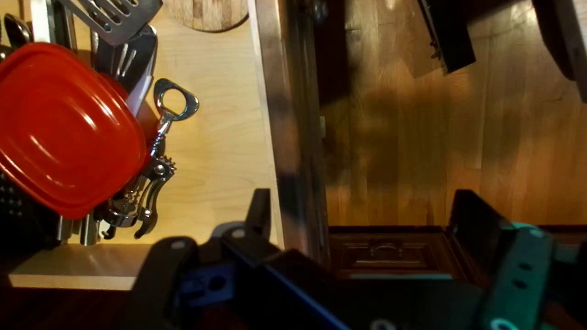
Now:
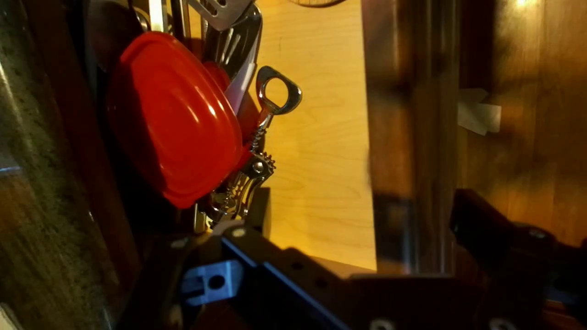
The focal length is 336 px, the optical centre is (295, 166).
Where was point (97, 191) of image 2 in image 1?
out of view
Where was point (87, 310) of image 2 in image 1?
out of view
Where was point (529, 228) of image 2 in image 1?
on the gripper
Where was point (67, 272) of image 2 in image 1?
out of view
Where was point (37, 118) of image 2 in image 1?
out of view
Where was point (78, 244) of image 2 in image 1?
out of view
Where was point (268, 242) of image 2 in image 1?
on the gripper
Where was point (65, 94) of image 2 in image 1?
out of view
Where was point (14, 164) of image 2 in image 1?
out of view
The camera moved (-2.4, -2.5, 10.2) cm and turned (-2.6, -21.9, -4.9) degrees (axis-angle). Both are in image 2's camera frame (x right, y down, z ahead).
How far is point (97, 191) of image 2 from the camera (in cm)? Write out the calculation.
In image 1: out of view, so can't triangulate
Estimated depth ≈ 30.5 cm
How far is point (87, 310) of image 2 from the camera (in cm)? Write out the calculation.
In image 1: out of view, so can't triangulate
Estimated depth ≈ 31.9 cm
